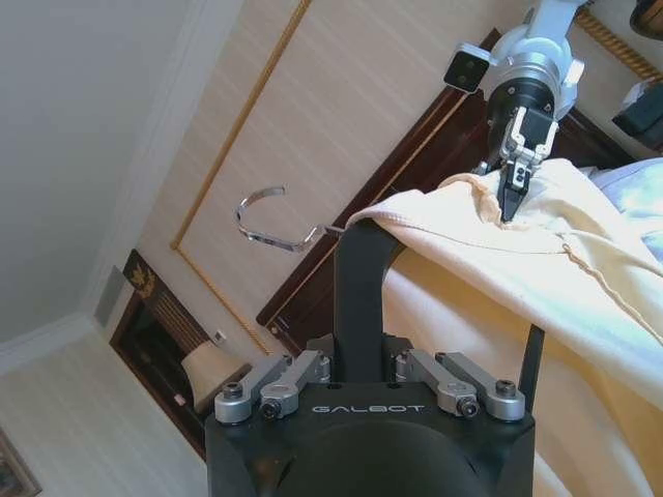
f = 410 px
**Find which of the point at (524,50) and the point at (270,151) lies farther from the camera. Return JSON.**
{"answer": "point at (270,151)"}

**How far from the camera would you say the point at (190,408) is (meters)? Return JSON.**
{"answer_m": 3.59}

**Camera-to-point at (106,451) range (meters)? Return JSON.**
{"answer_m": 3.17}

